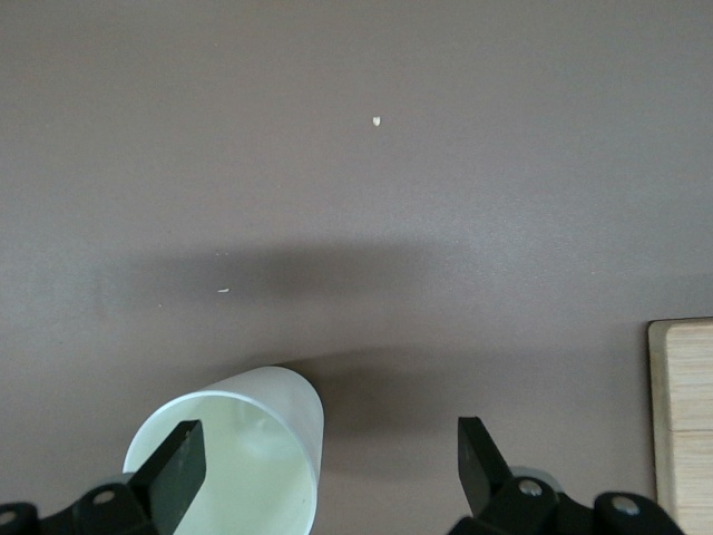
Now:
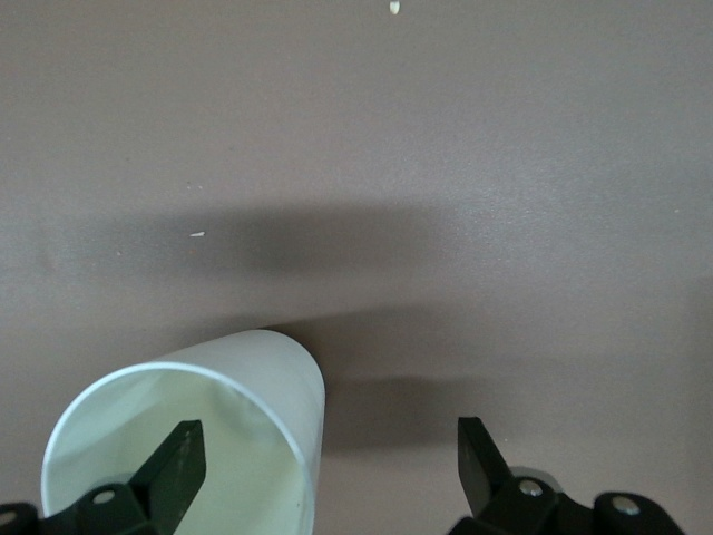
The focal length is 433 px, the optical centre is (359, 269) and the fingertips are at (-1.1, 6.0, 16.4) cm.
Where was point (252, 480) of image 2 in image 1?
[267, 485]
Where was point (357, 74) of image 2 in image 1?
[349, 167]
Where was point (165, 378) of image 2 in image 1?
[201, 406]
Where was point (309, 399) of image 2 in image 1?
[311, 414]
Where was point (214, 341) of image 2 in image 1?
[236, 376]
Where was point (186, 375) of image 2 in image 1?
[215, 401]
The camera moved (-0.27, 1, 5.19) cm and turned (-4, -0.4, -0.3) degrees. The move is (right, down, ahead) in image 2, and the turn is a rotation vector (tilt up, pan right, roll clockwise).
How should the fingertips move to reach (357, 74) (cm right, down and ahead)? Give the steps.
Same point in image 1: (349, 167)
Lens distortion: small
Without the rotation = (349, 167) rotated by (4, 0.4, 0.3) degrees = (352, 134)
Shift in y = 134 − 74 = 60 px
Pixels from centre = 134 − 269 = -135 px
Depth = (focal length × move down − pixels from centre × move ahead) ÷ shift = (433 × 1 − (-135) × 5.19) ÷ 60 = (433 − (-700.65)) ÷ 60 = 1133.65 ÷ 60 = 18.9 cm
Right of the camera = (x − centre x) × depth ÷ focal length = (357 − 359) × 18.9 ÷ 433 = -0.1 cm
Down from the camera = (y − centre y) × depth ÷ focal length = (74 − 269) × 18.9 ÷ 433 = -8.5 cm
Offset = (right, down, depth) − fingertips = (-0.1, -8.5, 18.9) − (-1.1, 6.0, 16.4) = (1.0, -14.5, 2.5) cm
Between the fingers? no
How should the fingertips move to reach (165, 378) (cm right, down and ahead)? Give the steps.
Same point in image 1: (201, 406)
Lens distortion: small
Without the rotation = (201, 406) rotated by (4, 0.4, 0.3) degrees = (207, 372)
Shift in x = 207 − 165 = 42 px
Pixels from centre = 207 − 359 = -152 px
Depth = (focal length × move right − pixels from centre × move ahead) ÷ shift = (433 × (-0.27) − (-152) × 5.19) ÷ 42 = (-116.91 − (-788.88)) ÷ 42 = 671.97 ÷ 42 = 16.0 cm
Right of the camera = (x − centre x) × depth ÷ focal length = (165 − 359) × 16.0 ÷ 433 = -7.2 cm
Down from the camera = (y − centre y) × depth ÷ focal length = (378 − 269) × 16.0 ÷ 433 = 4.0 cm
Offset = (right, down, depth) − fingertips = (-7.2, 4.0, 16.0) − (-1.1, 6.0, 16.4) = (-6.1, -2.0, -0.4) cm
Between the fingers? no
